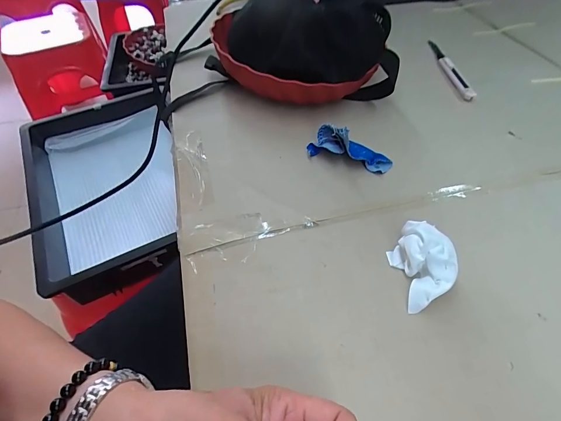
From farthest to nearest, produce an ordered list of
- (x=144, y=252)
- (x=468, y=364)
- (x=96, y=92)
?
(x=96, y=92) > (x=144, y=252) > (x=468, y=364)

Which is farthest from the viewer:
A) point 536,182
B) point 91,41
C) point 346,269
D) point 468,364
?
point 91,41

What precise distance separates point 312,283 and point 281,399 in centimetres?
11.3

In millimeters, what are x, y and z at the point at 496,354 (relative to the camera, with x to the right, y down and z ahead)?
(159, 106, 256)

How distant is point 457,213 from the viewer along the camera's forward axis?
13.40 inches

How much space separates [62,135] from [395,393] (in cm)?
79.6

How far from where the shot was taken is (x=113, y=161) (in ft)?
2.44

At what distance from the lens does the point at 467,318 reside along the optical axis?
275mm

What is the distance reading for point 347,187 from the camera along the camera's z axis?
36.5 centimetres

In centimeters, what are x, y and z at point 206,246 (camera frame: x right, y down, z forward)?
(-6.9, 3.4, 32.7)

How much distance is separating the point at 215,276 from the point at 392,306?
15.2 centimetres

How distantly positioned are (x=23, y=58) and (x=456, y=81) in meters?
1.41

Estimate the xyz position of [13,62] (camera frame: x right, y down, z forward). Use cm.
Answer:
(-93.6, -51.8, 122.2)

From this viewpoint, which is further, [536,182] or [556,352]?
[536,182]

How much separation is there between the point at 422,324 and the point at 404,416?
68 millimetres

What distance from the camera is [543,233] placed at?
0.33 m

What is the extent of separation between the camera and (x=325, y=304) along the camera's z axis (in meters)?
0.28

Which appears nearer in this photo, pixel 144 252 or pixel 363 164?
pixel 363 164

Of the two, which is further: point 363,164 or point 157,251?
point 157,251

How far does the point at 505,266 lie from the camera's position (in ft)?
1.00

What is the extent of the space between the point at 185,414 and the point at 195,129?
13.14 inches

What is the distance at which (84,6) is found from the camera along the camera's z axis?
1.35 meters

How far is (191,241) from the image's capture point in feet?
1.09
